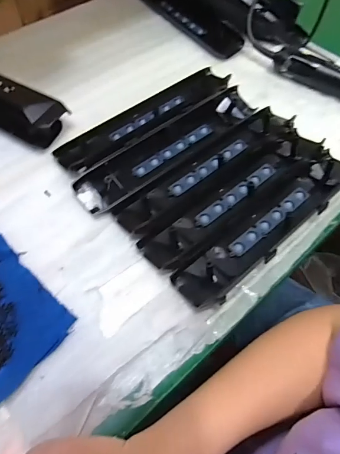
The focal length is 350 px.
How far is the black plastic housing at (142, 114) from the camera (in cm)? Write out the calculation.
Edge pixels: (61, 166), (229, 75)
Real span ≈ 25.7 cm
Span in the image = √((229 - 61)² + (166 - 75)²) = 191 px
Distance = focal length × real span / span in the image = 350 × 25.7 / 191 = 47.1 cm
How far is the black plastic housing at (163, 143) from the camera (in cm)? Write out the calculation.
Edge pixels: (81, 203), (241, 99)
Real span ≈ 24.4 cm
Span in the image = √((241 - 81)² + (203 - 99)²) = 191 px
Distance = focal length × real span / span in the image = 350 × 24.4 / 191 = 44.7 cm
